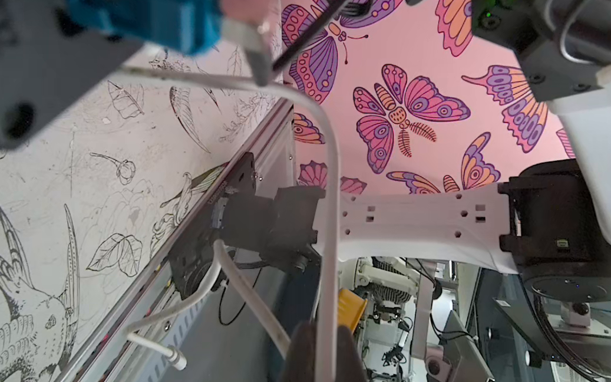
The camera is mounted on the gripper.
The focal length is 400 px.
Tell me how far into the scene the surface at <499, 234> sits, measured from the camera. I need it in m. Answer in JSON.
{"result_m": 0.335}
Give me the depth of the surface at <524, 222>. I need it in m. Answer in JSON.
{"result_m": 0.330}
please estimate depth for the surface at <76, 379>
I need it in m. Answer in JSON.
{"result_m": 0.337}
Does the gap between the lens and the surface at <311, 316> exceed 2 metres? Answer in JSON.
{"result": false}
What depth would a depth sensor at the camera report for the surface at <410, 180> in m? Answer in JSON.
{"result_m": 0.761}
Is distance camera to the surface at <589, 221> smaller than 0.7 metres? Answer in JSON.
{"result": true}
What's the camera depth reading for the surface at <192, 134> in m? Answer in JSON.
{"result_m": 0.428}
